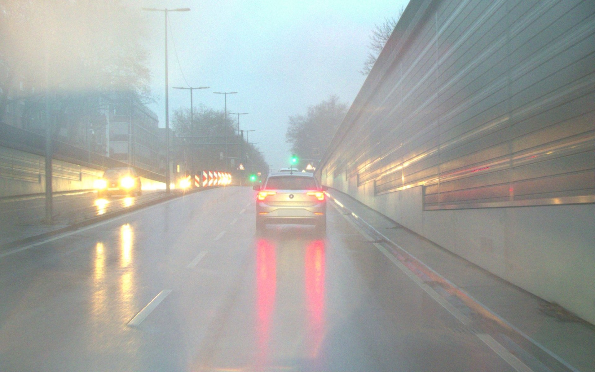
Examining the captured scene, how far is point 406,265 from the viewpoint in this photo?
17544 millimetres

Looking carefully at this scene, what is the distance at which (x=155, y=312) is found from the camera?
11538 millimetres

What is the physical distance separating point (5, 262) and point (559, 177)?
32.8ft

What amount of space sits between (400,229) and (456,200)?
684 cm

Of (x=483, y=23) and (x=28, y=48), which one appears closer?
(x=483, y=23)

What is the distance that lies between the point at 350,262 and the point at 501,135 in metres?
10.7

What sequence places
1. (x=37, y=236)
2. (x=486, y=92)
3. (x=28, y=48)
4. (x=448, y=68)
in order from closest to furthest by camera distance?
(x=486, y=92) → (x=448, y=68) → (x=37, y=236) → (x=28, y=48)

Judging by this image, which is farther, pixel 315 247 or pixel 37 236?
pixel 315 247

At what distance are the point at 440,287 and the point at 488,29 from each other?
363 cm

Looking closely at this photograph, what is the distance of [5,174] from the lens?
51.5m

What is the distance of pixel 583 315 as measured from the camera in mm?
9610

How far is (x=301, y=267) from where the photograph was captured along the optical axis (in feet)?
80.1

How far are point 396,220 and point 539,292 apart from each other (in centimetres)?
1727

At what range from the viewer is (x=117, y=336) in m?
9.92

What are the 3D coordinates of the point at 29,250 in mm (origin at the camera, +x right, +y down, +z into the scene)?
(-4819, 1223, 19211)

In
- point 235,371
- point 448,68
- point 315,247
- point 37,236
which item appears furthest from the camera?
point 315,247

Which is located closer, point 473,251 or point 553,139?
point 553,139

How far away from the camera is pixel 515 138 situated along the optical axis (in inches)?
497

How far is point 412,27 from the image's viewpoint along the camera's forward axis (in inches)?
1047

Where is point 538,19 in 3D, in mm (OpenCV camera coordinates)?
(2682, -1787, 11715)

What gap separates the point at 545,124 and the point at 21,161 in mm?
46292

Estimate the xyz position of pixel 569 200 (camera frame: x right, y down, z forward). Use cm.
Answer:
(266, 17, 1032)

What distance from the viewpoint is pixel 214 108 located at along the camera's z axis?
2618 inches
